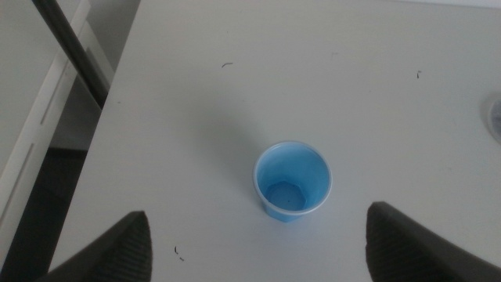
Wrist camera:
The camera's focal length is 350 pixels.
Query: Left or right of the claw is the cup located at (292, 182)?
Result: right
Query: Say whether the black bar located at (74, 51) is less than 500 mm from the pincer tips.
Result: yes
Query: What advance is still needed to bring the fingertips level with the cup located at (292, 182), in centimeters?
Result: 25.5 cm
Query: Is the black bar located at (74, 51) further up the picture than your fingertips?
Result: yes
